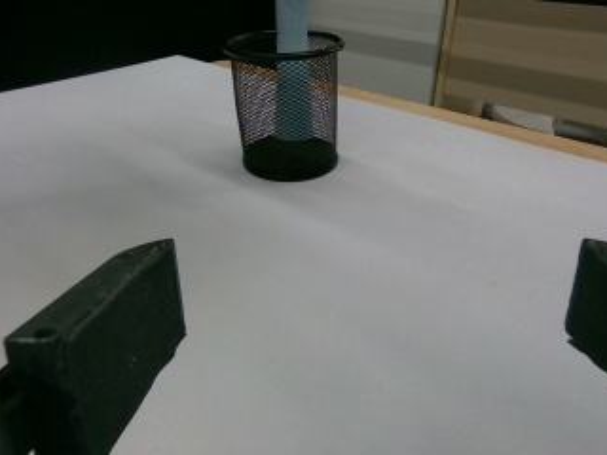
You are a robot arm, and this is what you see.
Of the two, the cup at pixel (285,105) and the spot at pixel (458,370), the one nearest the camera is the spot at pixel (458,370).
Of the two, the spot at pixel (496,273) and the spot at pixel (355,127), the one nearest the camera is the spot at pixel (496,273).
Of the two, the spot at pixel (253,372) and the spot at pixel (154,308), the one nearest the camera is the spot at pixel (154,308).
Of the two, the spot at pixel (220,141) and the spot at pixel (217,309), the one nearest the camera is the spot at pixel (217,309).
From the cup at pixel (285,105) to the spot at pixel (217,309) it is 15.8 centimetres.
